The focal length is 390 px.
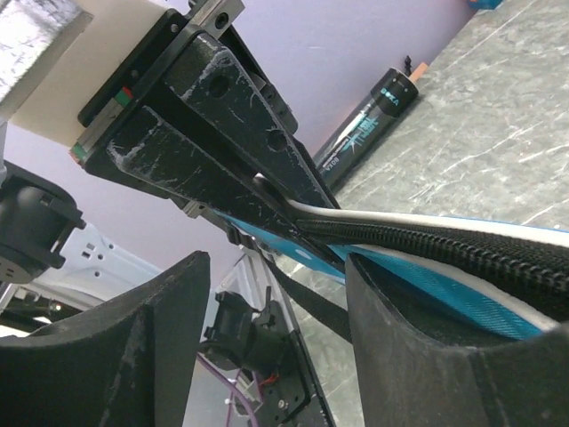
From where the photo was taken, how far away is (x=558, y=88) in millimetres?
453

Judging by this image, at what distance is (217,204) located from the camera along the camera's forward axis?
15.2cm

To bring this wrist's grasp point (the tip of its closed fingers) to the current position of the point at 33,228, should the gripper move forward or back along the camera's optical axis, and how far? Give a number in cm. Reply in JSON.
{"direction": "forward", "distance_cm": 22.3}

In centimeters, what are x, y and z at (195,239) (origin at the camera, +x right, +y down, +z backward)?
(-18.3, 5.4, -79.5)

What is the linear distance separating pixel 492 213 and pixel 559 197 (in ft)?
0.220

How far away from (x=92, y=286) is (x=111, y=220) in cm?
34.9

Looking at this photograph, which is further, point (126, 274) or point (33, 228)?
point (126, 274)

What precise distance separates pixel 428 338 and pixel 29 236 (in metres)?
0.404

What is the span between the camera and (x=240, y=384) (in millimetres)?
592

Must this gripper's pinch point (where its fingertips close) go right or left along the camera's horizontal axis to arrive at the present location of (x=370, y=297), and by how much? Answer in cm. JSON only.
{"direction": "right", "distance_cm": 2.5}

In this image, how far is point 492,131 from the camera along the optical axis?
1.633 feet

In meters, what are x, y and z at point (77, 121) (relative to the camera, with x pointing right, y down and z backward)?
(-0.069, -0.031, -0.130)

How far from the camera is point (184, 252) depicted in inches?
31.56

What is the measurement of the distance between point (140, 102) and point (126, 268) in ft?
1.158

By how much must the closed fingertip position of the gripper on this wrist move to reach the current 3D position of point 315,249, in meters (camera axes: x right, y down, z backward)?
(0.016, -0.002, -0.017)

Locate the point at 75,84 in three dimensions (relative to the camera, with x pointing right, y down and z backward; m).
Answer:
(-0.066, -0.041, -0.122)

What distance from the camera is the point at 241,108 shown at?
0.135 metres

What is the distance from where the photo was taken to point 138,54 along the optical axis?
126 mm

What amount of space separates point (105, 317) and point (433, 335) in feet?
0.221

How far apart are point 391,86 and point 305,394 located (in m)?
0.492

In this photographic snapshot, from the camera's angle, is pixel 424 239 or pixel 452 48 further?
pixel 452 48

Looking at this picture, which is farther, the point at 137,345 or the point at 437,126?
the point at 437,126

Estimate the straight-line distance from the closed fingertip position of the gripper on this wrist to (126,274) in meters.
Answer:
0.338

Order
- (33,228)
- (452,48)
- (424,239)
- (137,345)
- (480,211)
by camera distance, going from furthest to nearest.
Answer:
1. (452,48)
2. (480,211)
3. (33,228)
4. (424,239)
5. (137,345)

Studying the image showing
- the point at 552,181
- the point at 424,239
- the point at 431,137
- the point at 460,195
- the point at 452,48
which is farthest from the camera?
the point at 452,48

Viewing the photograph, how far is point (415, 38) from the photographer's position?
71.3cm

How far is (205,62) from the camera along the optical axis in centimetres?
12.0
